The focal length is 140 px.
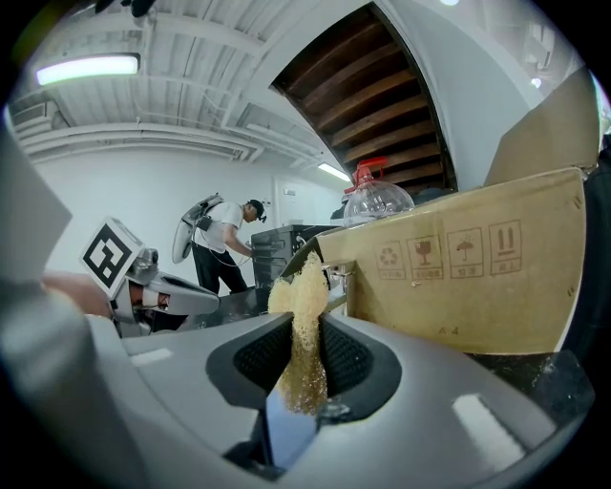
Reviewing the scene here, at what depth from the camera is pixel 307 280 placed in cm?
10.5

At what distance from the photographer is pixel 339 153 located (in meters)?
1.710

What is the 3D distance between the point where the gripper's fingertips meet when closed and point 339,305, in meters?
0.164

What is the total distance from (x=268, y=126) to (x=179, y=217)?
1852mm

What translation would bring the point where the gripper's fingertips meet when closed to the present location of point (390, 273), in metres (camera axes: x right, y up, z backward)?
(0.156, -0.004, -0.126)

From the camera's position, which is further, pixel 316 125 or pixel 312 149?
pixel 312 149

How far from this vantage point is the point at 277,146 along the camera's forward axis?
84.13 inches

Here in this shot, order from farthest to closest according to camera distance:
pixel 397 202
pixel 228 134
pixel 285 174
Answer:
pixel 285 174 > pixel 228 134 > pixel 397 202

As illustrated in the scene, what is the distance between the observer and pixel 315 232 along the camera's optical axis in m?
0.770

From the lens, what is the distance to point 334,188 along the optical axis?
3828 mm

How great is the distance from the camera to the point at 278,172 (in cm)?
275.7

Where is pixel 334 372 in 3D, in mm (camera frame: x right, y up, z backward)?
(18, -88, -76)

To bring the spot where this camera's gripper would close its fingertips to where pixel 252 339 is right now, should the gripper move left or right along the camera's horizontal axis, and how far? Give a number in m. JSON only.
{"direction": "left", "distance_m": 0.021}

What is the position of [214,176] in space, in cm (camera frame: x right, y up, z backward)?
(-147.3, 104.3, -194.2)

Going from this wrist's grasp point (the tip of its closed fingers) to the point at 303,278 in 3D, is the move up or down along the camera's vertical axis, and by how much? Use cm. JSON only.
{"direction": "up", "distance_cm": 2.5}

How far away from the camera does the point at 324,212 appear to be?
356.6 centimetres

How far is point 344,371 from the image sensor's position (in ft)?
0.223

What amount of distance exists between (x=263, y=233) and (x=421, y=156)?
6.027 ft

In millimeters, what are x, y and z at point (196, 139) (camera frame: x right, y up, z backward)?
(-1501, 1381, -1415)

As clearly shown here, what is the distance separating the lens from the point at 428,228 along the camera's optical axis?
17.2 cm

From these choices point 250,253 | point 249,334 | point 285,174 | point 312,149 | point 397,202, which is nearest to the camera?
point 249,334

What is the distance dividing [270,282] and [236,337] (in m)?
0.851

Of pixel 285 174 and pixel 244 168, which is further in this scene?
pixel 285 174

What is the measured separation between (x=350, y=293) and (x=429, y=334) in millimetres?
171

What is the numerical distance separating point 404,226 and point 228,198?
2485 millimetres

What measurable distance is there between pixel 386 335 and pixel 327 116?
194.9 cm
